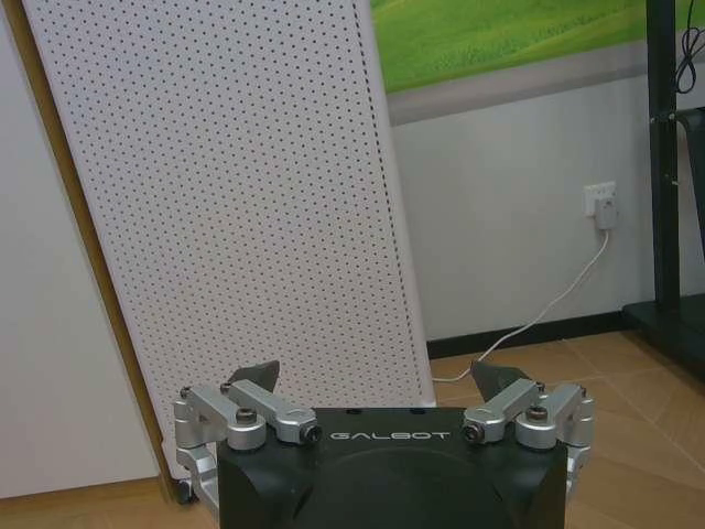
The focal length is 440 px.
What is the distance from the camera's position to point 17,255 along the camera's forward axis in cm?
77.4

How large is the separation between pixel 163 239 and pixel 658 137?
1.12 m

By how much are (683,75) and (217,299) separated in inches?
49.51

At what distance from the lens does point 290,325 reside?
2.590 feet

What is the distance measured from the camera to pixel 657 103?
1002 mm

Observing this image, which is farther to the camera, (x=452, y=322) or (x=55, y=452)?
(x=452, y=322)

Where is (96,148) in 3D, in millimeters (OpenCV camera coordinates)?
(-439, -208, 732)

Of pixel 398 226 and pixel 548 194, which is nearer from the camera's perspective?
pixel 398 226

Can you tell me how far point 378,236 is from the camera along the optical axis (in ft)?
2.43

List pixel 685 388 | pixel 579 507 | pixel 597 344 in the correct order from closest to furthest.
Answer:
1. pixel 579 507
2. pixel 685 388
3. pixel 597 344

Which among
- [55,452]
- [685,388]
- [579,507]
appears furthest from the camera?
[685,388]

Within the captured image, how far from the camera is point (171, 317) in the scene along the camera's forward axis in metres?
0.80

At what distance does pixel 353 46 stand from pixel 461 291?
78.3 cm

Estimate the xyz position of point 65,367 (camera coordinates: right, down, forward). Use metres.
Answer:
(-0.554, 0.186, 0.824)

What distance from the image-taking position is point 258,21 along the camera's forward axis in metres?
0.67

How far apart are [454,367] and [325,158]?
30.11 inches

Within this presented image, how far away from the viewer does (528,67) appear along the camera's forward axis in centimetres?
111.0

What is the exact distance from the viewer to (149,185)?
0.74 metres

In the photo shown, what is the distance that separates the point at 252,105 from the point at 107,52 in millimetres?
248

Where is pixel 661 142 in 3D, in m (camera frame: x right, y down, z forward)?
(0.723, -0.302, 1.015)

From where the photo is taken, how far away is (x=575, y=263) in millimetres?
1224

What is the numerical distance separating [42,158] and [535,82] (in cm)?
111.3

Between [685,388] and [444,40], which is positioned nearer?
[685,388]
